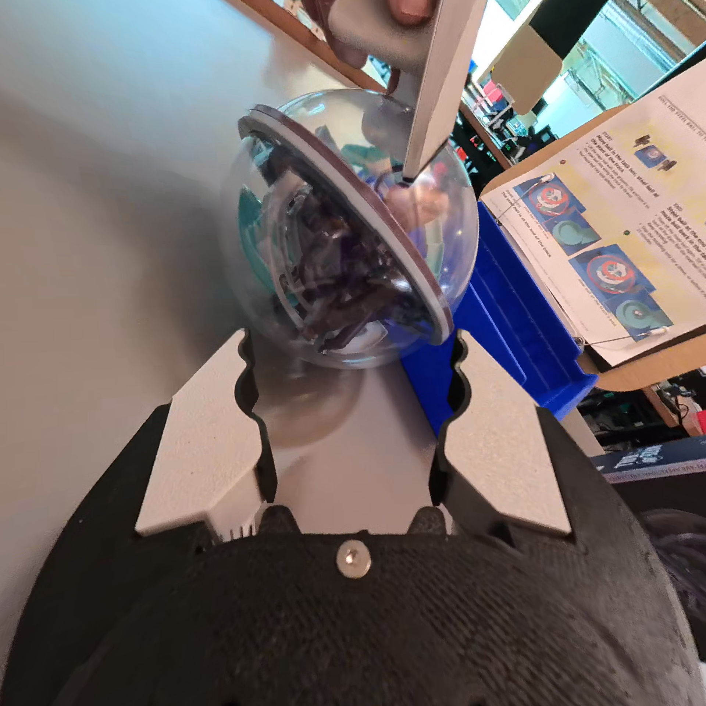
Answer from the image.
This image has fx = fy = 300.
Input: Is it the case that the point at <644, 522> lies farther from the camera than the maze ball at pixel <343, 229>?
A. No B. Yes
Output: B
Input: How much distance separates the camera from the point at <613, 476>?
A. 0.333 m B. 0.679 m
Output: A
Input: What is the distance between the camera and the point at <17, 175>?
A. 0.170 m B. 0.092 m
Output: A
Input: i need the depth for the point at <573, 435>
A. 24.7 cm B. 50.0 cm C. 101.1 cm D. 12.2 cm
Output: B
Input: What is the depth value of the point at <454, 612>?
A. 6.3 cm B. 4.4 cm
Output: B
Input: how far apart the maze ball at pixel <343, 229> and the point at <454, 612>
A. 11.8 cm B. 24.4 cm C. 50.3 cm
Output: A
